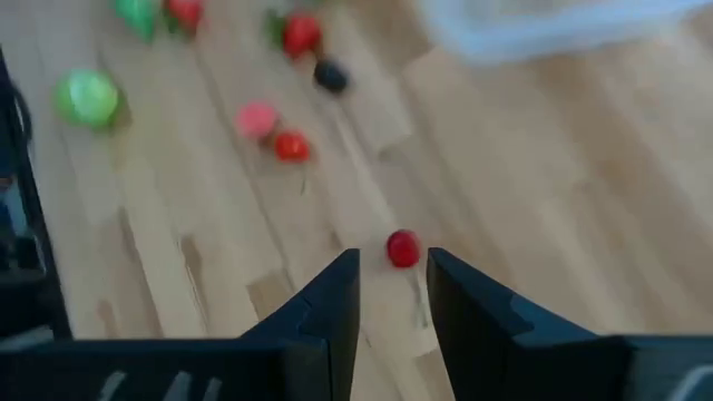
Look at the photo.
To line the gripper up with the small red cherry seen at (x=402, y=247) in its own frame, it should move 1.7 centimetres right and 6.0 centimetres down.
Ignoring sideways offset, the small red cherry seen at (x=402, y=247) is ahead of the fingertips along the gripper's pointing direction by 12.6 centimetres.
